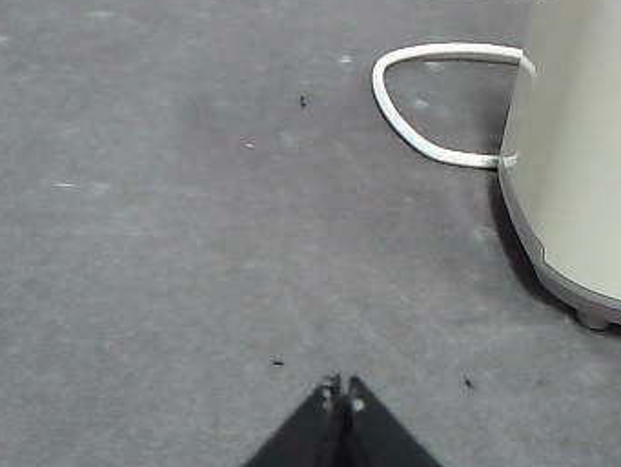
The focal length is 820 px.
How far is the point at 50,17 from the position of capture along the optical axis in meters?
0.629

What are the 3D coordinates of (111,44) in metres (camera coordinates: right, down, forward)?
(-0.140, -0.134, 0.593)

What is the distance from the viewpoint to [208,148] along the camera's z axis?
18.49 inches

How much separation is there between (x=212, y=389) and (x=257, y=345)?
1.19 inches

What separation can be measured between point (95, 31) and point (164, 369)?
37.1cm

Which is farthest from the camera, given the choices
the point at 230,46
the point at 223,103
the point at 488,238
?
the point at 230,46

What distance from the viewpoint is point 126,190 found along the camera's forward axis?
42.5 centimetres

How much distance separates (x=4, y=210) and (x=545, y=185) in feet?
0.823

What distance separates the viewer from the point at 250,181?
0.440m

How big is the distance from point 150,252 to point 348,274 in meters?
0.091

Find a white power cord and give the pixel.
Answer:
(408, 135)

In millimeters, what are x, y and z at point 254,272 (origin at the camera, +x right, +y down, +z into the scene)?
(-25, 18, 371)

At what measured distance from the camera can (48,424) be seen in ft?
0.952

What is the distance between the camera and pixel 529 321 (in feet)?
1.156

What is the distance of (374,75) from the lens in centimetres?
56.1

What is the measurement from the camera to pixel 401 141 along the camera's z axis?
49.3cm

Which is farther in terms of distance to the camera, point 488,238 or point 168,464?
point 488,238

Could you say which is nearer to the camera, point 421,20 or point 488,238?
point 488,238
